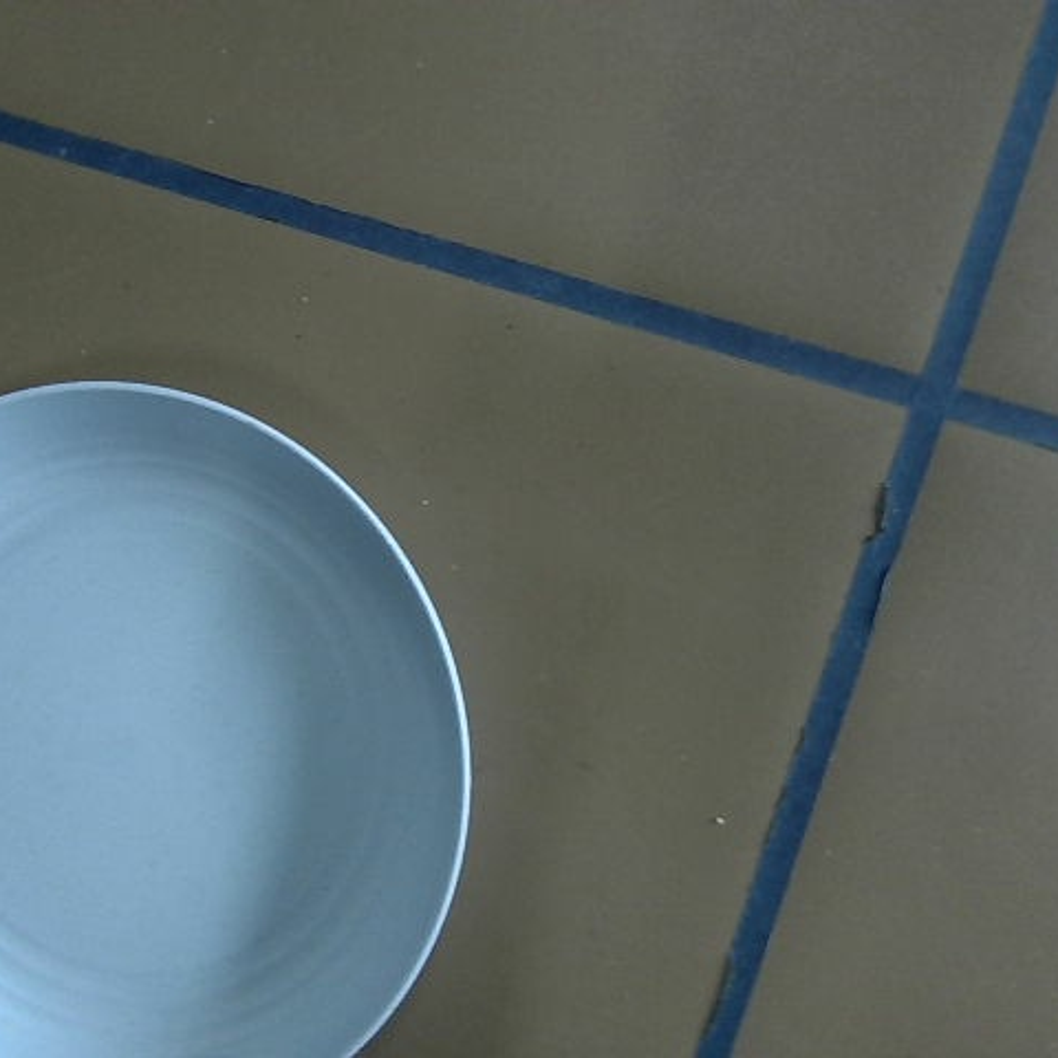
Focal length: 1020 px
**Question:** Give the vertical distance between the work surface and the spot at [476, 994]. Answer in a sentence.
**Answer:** It's 0 cm up.

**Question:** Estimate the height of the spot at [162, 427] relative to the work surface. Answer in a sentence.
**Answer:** Its height is 2 cm.

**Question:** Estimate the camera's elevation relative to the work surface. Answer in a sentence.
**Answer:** The camera is at 32 cm.

